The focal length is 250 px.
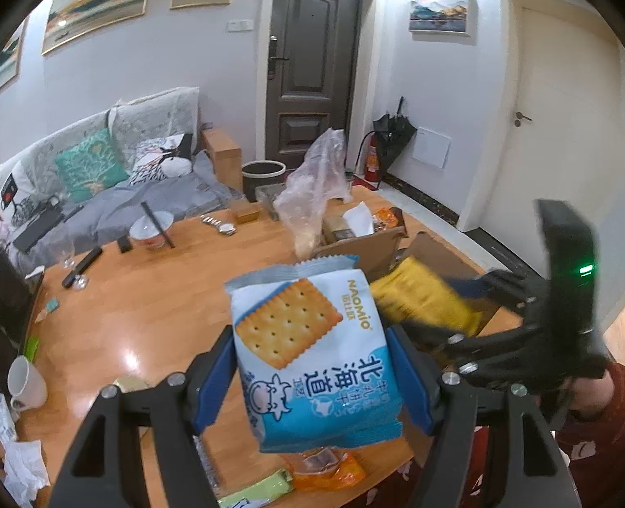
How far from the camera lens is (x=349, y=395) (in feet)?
0.294

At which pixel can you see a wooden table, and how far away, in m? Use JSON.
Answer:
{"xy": [149, 312], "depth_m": 0.379}

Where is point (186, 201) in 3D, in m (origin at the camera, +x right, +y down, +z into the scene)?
(-0.568, -0.242, 1.020)

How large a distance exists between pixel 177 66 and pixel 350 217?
1.598 meters

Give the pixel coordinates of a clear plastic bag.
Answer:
(314, 180)

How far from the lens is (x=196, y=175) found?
46.43 inches

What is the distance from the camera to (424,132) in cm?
172.4

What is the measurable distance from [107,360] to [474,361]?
480 mm

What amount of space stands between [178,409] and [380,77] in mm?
2505

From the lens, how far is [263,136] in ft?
5.721

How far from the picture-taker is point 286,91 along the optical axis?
1.799m

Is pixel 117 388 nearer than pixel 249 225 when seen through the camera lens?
Yes

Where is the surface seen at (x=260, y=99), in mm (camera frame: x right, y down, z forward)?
(-376, -1125, 1565)

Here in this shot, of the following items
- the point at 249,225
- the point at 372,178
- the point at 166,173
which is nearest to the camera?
the point at 249,225

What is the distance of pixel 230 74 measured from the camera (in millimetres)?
1343

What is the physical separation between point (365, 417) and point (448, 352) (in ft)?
0.282

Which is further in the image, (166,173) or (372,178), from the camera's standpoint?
(372,178)

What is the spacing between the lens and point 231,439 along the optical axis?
23.7 centimetres

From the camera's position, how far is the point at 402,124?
5.863 ft
